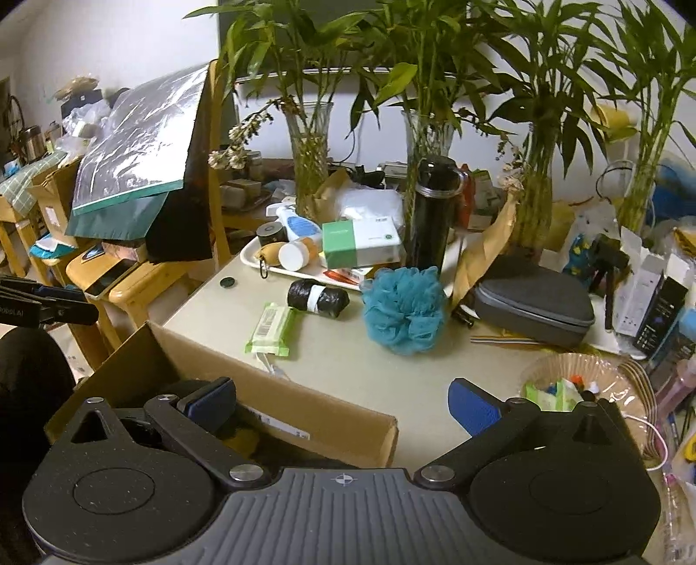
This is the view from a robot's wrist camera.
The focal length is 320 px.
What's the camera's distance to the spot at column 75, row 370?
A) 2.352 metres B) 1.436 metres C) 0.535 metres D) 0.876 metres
D

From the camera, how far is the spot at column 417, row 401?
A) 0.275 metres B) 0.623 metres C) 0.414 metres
C

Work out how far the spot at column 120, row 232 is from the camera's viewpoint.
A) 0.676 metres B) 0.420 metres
A

